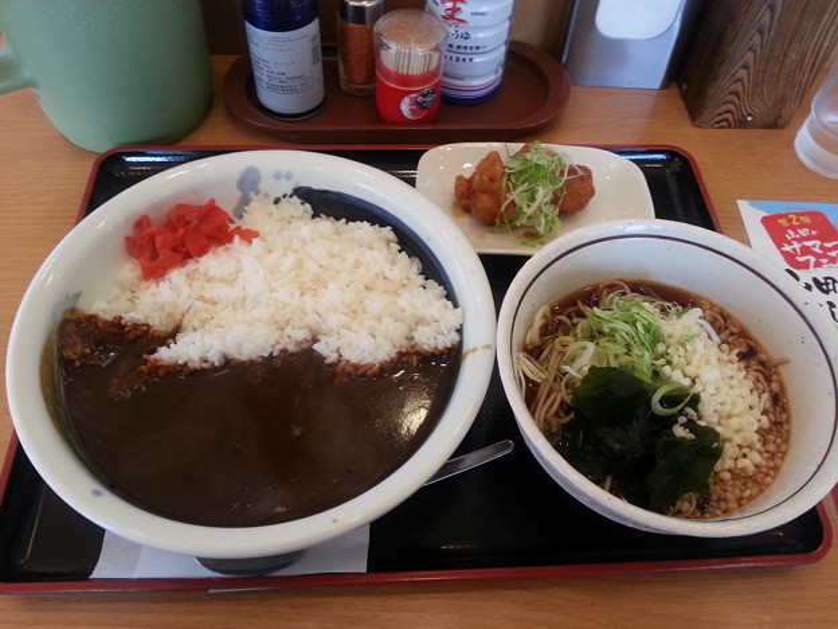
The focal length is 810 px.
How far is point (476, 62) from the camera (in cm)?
56.8
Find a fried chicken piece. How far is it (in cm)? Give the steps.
Pixel: (482, 190)
Edge pixels: (480, 221), (488, 153)
Span in pixels = sqrt((488 - 480)**2 + (221 - 153)**2) = 68 px
Real span ~ 4.4 cm
Depth = focal length * real span / span in pixels = 810 * 4.4 / 68 = 52.4 cm
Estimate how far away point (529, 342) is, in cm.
42.6
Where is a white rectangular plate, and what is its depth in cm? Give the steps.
Pixel: (602, 207)
Edge pixels: (416, 186), (650, 194)
Span in pixels = sqrt((650 - 416)**2 + (194 - 186)**2) = 234 px
Real span ~ 16.0 cm
Depth = focal length * real span / span in pixels = 810 * 16.0 / 234 = 55.4 cm
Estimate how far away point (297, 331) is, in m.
0.455
